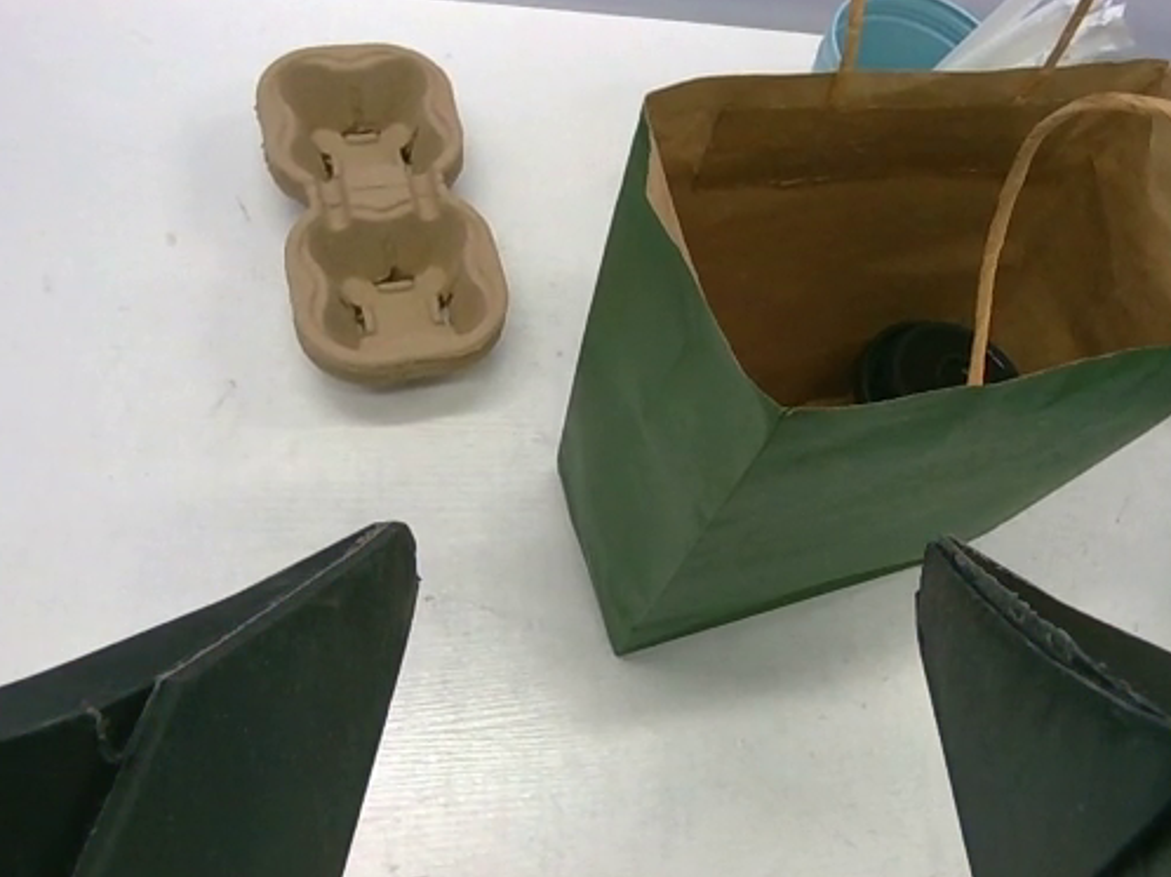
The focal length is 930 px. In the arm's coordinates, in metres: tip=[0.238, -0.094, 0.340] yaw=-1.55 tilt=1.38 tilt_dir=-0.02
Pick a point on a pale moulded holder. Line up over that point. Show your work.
Pale moulded holder: pixel (393, 259)
Spot straight below the gripper: (526, 796)
Gap right in the picture ≈ -0.101 m
Gap up in the picture ≈ 0.269 m
Picture right, in the arm's axes = (cos(yaw), sin(yaw)) = (cos(-1.55), sin(-1.55)) = (0.021, -1.000)
Picture up, in the arm's axes = (-sin(yaw), cos(yaw)) = (1.000, 0.021)
Move = gap right × picture right + gap up × picture up = -0.101 × (0.021, -1.000) + 0.269 × (1.000, 0.021) = (0.267, 0.107) m
Goal = tip + move = (0.238, -0.094) + (0.267, 0.107) = (0.505, 0.013) m
Distance to move = √(0.267² + 0.107²) = 0.288 m
Lined up to begin with (within 0.02 m)? 0.288 ≥ 0.02, so no
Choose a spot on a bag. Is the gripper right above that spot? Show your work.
Bag: pixel (800, 212)
Spot straight below the gripper: (526, 796)
Gap right in the picture ≈ 0.074 m
Gap up in the picture ≈ 0.197 m
Picture right, in the arm's axes = (cos(yaw), sin(yaw)) = (cos(-1.55), sin(-1.55)) = (0.021, -1.000)
Picture up, in the arm's axes = (-sin(yaw), cos(yaw)) = (1.000, 0.021)
Move = gap right × picture right + gap up × picture up = 0.074 × (0.021, -1.000) + 0.197 × (1.000, 0.021) = (0.199, -0.070) m
Goal = tip + move = (0.238, -0.094) + (0.199, -0.070) = (0.437, -0.164) m
Distance to move = √(0.199² + (-0.070)²) = 0.211 m
Lined up (within 0.02 m)? 0.211 ≥ 0.02, so no
